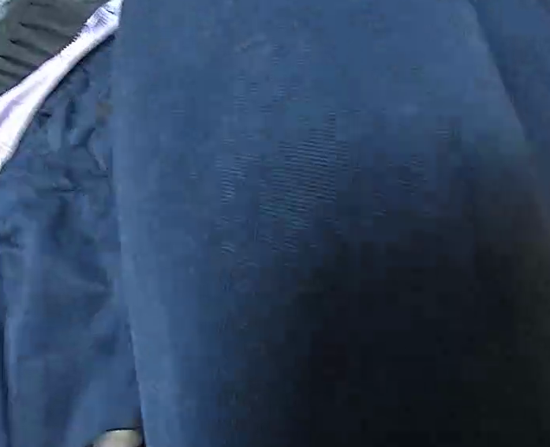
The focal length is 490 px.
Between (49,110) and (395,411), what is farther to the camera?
(49,110)

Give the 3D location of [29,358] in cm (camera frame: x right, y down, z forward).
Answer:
(-12.9, 6.8, 22.4)

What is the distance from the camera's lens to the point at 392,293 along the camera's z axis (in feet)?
0.195

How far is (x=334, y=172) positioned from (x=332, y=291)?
0.051 feet

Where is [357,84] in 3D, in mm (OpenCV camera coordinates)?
(11, -20, 66)

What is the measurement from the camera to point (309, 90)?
6.6cm

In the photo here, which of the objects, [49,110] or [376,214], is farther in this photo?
[49,110]

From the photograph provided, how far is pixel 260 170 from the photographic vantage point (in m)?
0.065

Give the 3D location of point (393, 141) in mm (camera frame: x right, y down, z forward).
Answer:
(16, -11, 64)

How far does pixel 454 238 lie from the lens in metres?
0.062

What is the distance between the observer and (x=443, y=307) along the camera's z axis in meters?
0.059

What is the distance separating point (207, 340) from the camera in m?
0.062

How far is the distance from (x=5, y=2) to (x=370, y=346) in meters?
1.058

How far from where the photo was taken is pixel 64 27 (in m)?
0.924

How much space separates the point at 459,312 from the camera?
5.9 cm

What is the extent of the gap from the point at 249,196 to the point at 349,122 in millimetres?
17

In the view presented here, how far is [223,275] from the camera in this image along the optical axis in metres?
0.063

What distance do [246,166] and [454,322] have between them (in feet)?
0.113
